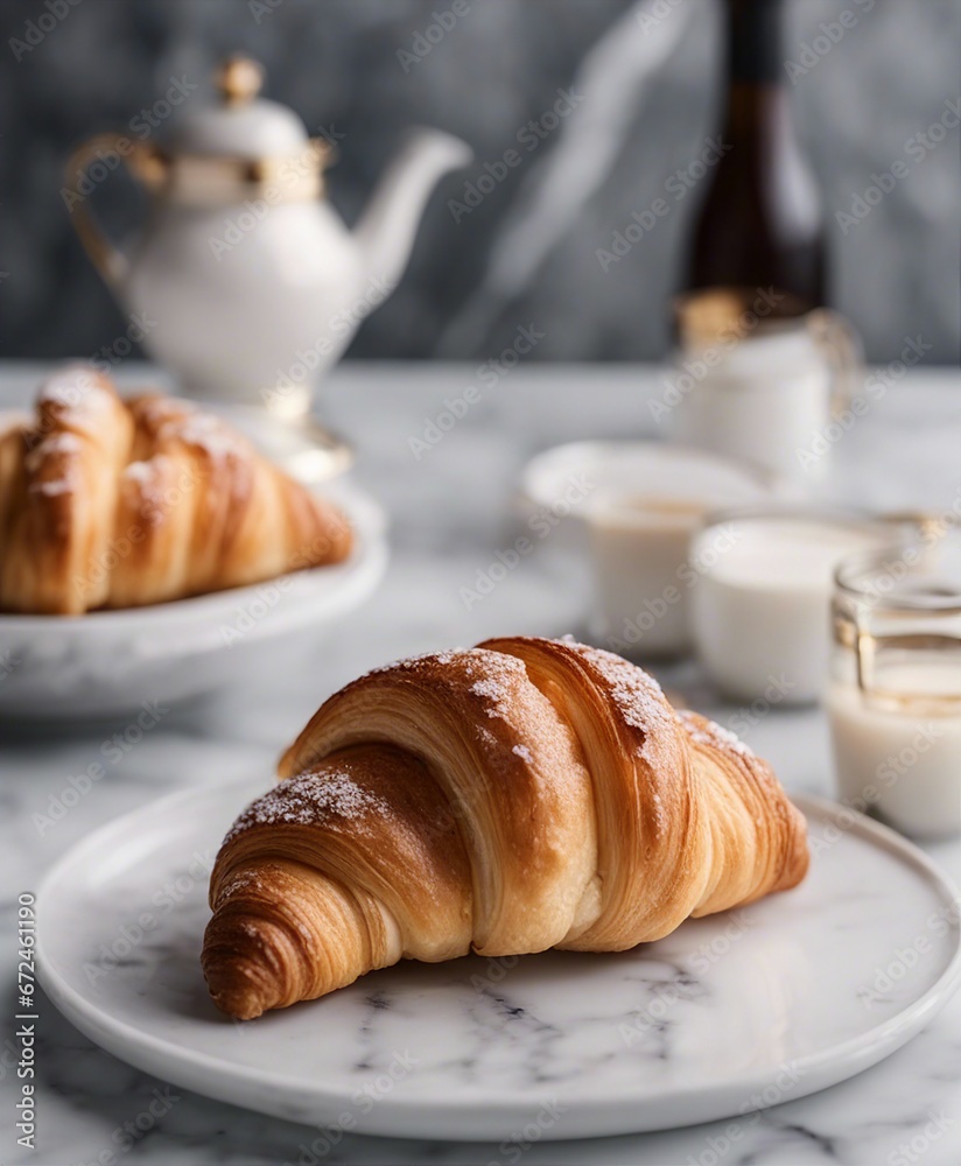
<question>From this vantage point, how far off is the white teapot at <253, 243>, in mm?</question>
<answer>Its depth is about 1180 millimetres.</answer>
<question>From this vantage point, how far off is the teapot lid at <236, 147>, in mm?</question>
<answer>Its depth is about 1176 millimetres.</answer>
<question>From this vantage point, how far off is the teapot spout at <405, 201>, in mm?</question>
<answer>Its depth is about 1228 millimetres.</answer>
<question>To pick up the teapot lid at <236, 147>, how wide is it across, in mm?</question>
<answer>About 93 millimetres.</answer>
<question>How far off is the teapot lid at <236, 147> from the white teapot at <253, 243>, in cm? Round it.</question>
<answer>I'd say 5 centimetres.</answer>
